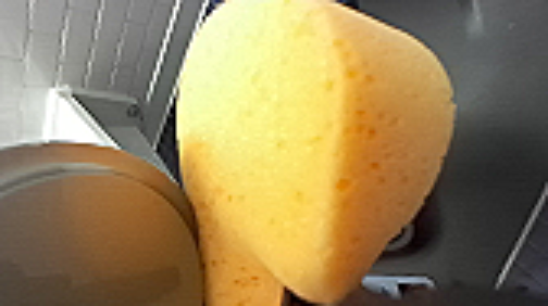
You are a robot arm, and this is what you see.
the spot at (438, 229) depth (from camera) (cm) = 39.6
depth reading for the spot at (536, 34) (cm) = 32.8
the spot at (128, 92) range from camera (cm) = 101.8
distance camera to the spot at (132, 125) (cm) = 107.2
